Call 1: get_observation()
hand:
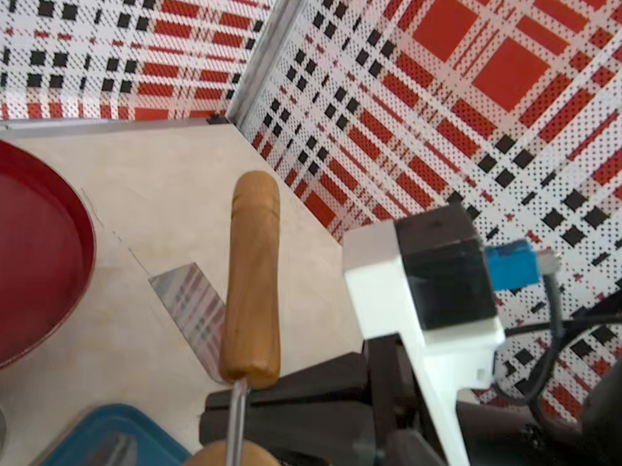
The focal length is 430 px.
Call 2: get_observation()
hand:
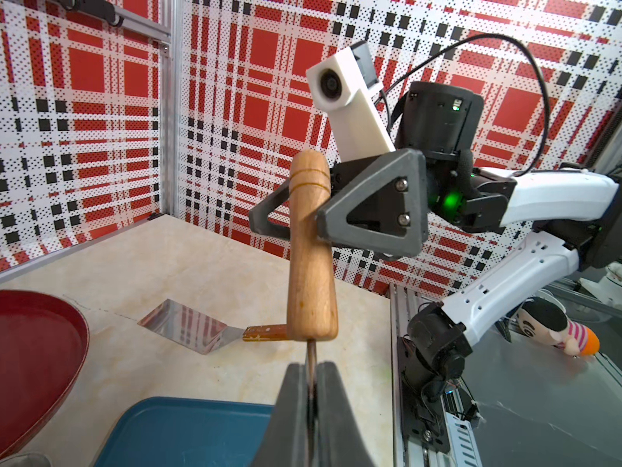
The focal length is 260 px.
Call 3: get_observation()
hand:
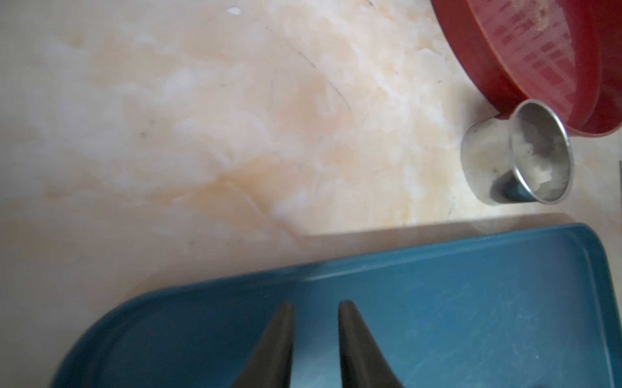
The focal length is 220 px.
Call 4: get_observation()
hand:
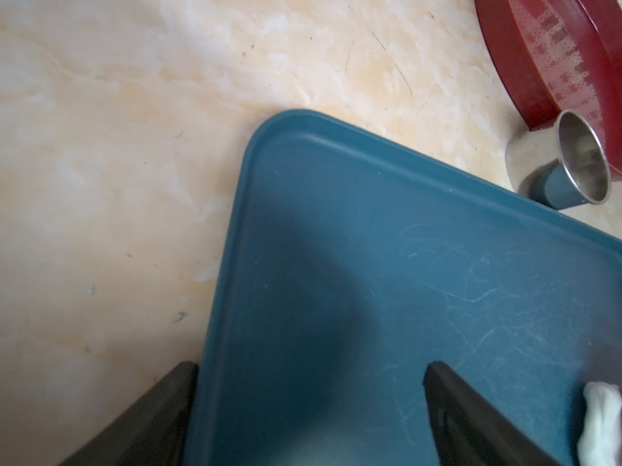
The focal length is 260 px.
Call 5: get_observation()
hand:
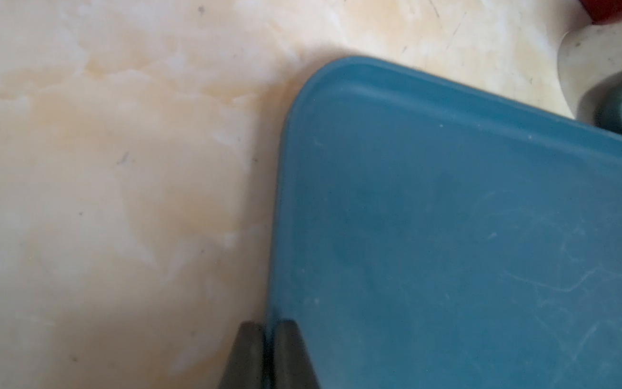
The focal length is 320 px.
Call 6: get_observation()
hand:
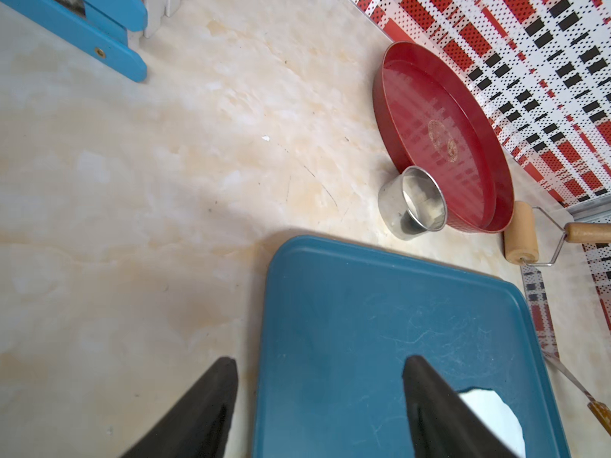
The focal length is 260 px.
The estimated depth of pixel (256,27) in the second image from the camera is sixty-four centimetres.
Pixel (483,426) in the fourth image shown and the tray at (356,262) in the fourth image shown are eight centimetres apart.
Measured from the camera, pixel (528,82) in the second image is fifty-five centimetres away.
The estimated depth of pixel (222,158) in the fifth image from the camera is ten centimetres.
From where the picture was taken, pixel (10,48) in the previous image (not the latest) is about seven centimetres away.
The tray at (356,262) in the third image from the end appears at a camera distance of thirteen centimetres.
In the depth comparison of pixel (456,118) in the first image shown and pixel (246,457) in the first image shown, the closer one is pixel (246,457) in the first image shown.
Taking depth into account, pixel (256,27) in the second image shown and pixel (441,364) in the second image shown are seventy-eight centimetres apart.
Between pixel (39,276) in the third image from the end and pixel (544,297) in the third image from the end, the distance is twenty-seven centimetres.
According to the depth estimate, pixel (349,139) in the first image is seventy-eight centimetres from the camera.
